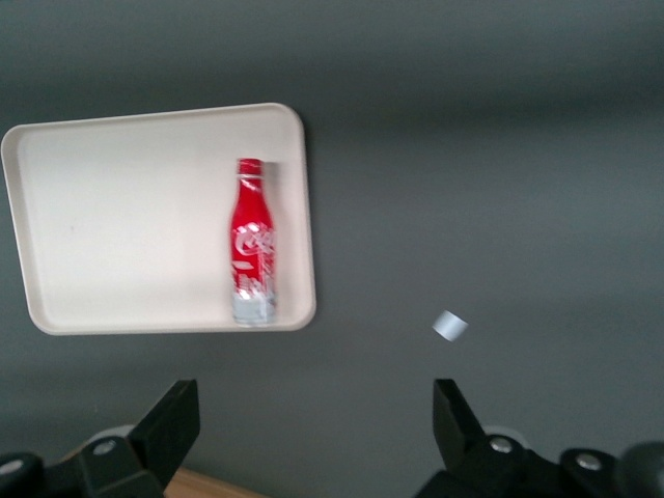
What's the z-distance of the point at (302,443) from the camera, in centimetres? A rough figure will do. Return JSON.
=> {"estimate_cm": 52}
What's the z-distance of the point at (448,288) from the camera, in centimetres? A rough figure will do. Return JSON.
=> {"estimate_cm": 48}
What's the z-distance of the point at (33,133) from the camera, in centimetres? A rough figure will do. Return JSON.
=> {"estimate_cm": 50}
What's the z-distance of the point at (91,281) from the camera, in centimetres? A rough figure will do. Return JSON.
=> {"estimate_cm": 52}
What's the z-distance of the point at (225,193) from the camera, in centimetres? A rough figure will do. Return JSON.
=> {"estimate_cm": 49}
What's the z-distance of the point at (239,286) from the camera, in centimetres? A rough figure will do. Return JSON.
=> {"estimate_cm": 47}
